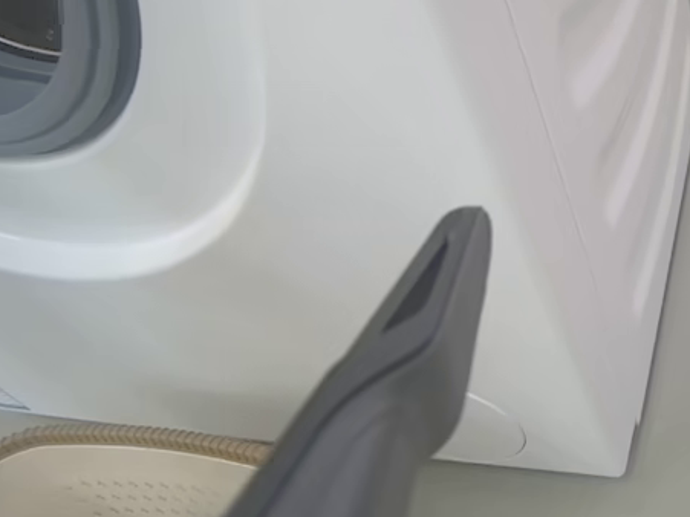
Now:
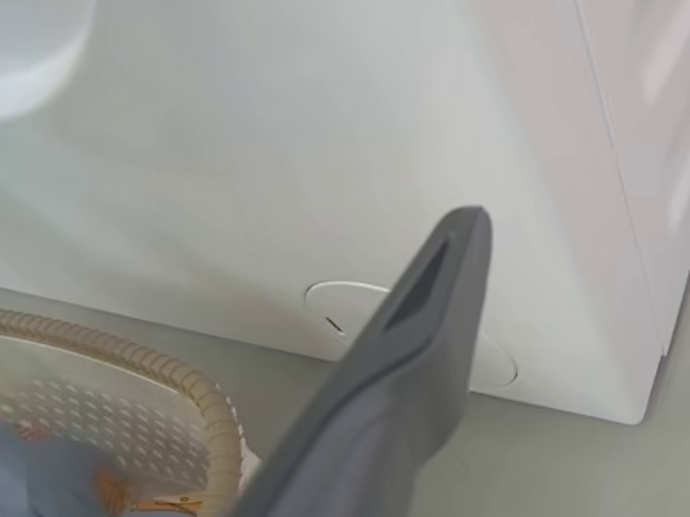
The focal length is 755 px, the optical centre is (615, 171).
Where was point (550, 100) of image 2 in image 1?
[545, 238]
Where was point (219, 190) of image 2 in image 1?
[302, 316]
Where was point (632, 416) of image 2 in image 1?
[617, 471]
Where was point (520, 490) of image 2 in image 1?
out of view
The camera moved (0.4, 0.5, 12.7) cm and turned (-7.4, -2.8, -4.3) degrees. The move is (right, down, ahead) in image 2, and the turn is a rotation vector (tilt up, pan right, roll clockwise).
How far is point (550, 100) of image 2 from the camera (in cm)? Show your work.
Match in image 1: (545, 238)
Lens distortion: small
Without the rotation = (545, 238) rotated by (7.4, 2.8, 4.3) degrees = (581, 136)
Shift in y = 136 - 100 = 36 px
Pixels from centre = 136 - 171 = -35 px
Depth = (focal length * move down - pixels from centre * move ahead) / shift = (755 * 0.5 - (-35) * 12.7) / 36 = (377.5 - (-444.5)) / 36 = 822 / 36 = 22.8 cm
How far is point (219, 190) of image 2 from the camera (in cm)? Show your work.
Match in image 1: (302, 316)
Lens distortion: small
Without the rotation = (302, 316) rotated by (7.4, 2.8, 4.3) degrees = (342, 194)
Shift in x = 342 - 219 = 123 px
Pixels from centre = 342 - 615 = -273 px
Depth = (focal length * move right - pixels from centre * move ahead) / shift = (755 * 0.4 - (-273) * 12.7) / 123 = (302 - (-3467.1)) / 123 = 3769.1 / 123 = 30.6 cm
